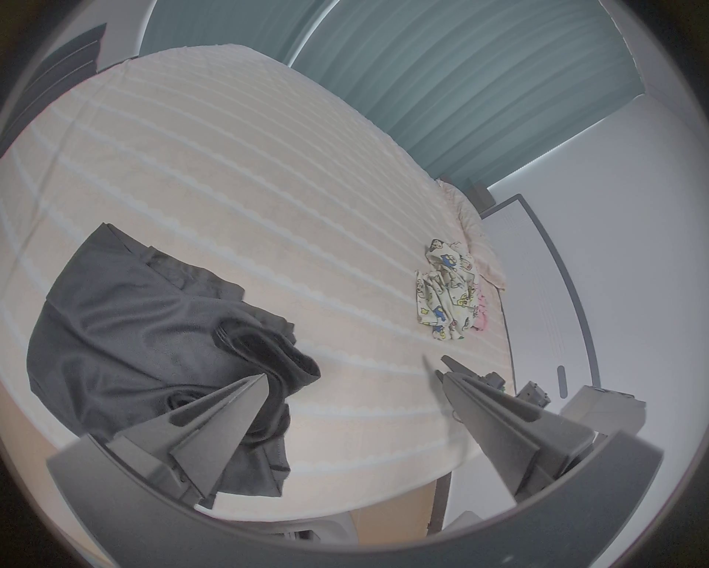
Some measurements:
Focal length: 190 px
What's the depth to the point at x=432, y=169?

Roughly 55.3 in from the viewpoint.

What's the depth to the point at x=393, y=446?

Roughly 10.2 in from the viewpoint.

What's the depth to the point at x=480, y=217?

Roughly 50.1 in from the viewpoint.

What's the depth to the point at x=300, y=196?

Roughly 13.3 in from the viewpoint.

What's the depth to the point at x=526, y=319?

Roughly 32.6 in from the viewpoint.

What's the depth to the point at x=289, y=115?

Roughly 16.9 in from the viewpoint.

